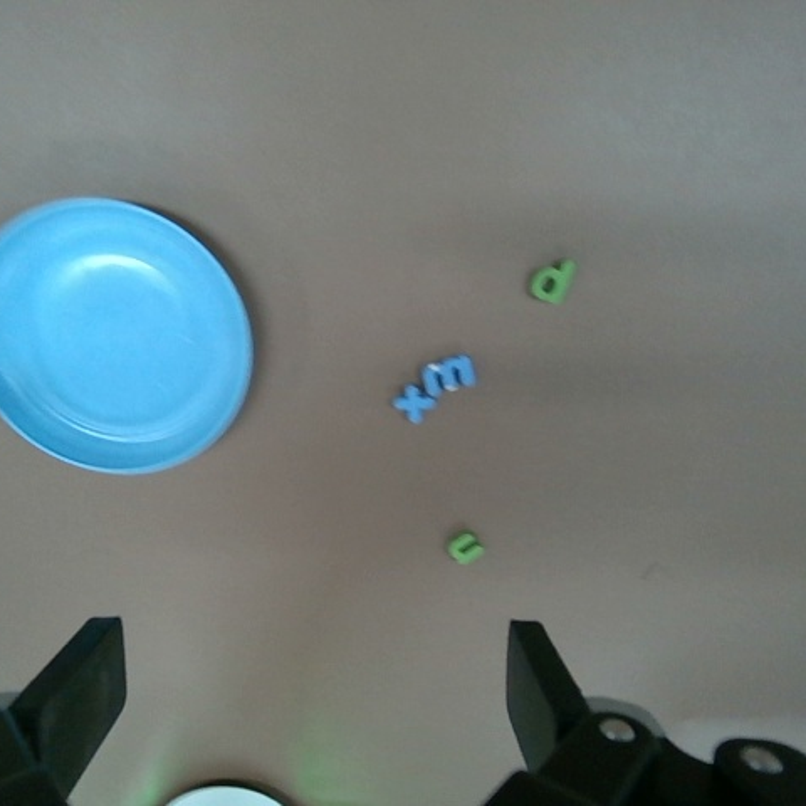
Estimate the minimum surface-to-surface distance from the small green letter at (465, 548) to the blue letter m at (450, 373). 12.5cm.
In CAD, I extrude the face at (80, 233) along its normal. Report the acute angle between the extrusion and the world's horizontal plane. 65°.
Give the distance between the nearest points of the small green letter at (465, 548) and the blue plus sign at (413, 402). 10.9cm.
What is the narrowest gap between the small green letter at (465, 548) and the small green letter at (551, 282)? 20.1cm.
